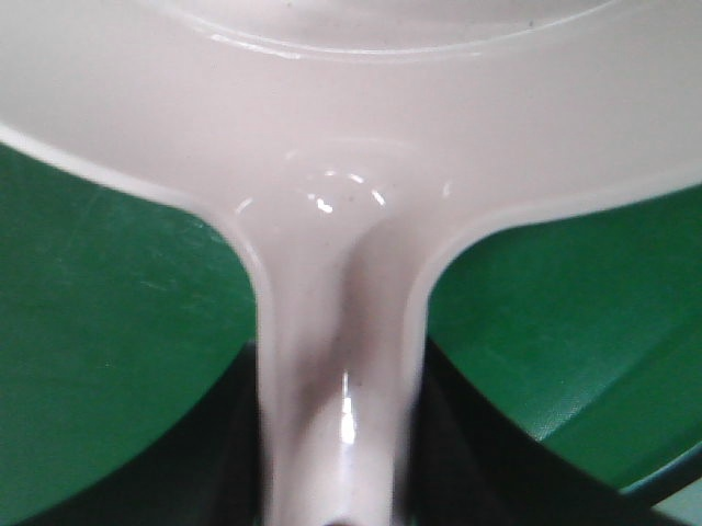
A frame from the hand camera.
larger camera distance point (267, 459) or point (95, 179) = point (95, 179)
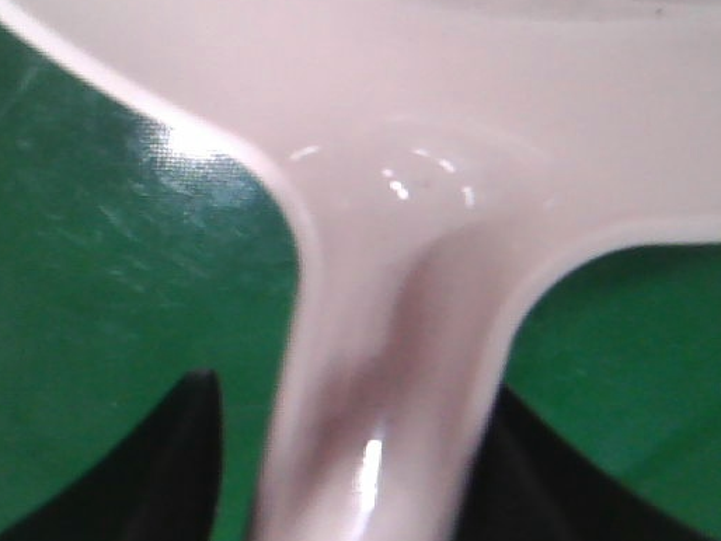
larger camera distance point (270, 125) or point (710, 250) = point (710, 250)
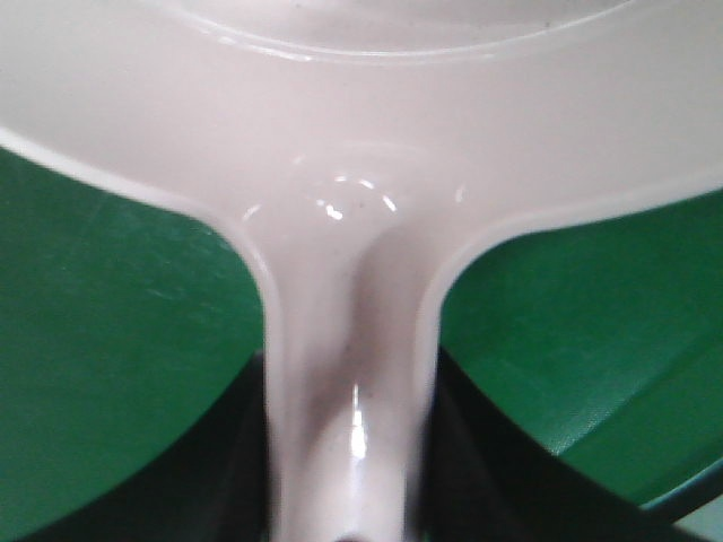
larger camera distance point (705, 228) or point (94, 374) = point (94, 374)
